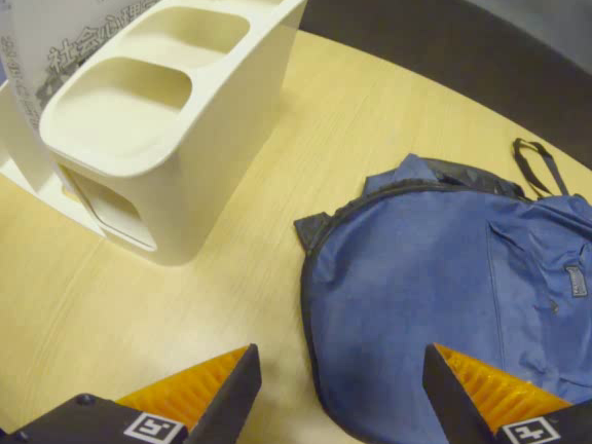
pixel (257, 13) further than 500 millimeters from cam Answer: No
Who is nearer to the camera, pixel (406, 423) or the blue schoolbag at (469, 299)? Answer: That's pixel (406, 423).
How far do you reckon pixel (233, 138) is from the blue schoolbag at (469, 299)? Measure in millimetres. No need to be exact. Answer: Roughly 244 millimeters in a straight line.
Determine whether pixel (292, 62) is positioned at a distance of less than 200 millimeters from the camera. Answer: No
How far does the camera sit from pixel (495, 112)? Measure in millimetres. No need to be exact. Answer: Approximately 545 millimeters.
